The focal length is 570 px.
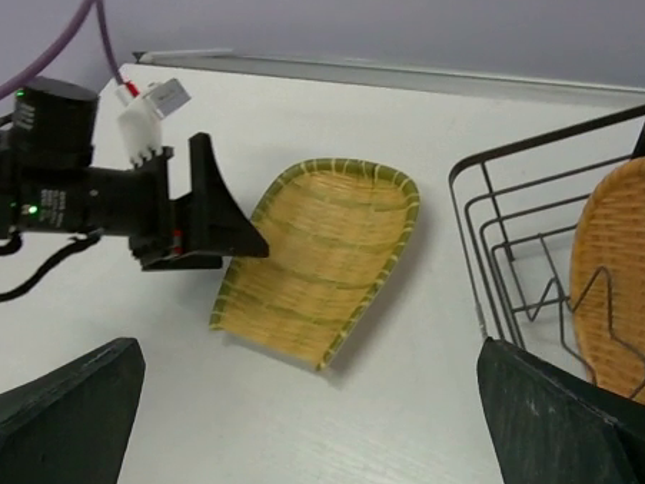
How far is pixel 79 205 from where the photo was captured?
0.397 m

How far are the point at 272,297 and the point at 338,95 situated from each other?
28.6cm

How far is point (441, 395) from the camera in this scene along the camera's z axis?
0.435 metres

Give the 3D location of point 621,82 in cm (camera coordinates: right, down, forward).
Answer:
(29.2, -15.6, 56.3)

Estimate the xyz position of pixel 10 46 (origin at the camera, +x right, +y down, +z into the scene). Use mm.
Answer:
(-434, -272, 780)

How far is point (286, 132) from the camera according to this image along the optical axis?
0.673 meters

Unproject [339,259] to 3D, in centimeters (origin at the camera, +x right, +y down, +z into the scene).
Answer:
(1.6, 1.7, 53.2)

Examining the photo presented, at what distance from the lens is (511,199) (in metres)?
0.518

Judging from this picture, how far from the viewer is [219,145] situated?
70.3cm

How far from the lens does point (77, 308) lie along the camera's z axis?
620 mm

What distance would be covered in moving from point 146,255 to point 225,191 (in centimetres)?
8.7

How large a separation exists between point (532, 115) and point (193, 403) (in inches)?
16.84

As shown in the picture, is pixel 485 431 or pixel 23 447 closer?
pixel 23 447

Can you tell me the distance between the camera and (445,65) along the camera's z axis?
0.657 m

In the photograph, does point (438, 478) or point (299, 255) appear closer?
point (438, 478)

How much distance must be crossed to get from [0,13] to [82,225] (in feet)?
1.750

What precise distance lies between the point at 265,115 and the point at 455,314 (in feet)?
1.207

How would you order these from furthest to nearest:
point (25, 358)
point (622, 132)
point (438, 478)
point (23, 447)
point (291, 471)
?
1. point (25, 358)
2. point (622, 132)
3. point (291, 471)
4. point (438, 478)
5. point (23, 447)

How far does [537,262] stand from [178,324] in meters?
0.342

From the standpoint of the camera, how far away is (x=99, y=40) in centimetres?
89.7

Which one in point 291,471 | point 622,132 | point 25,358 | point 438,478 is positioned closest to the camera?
point 438,478

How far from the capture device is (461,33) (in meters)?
0.611

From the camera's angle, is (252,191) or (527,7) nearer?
(527,7)
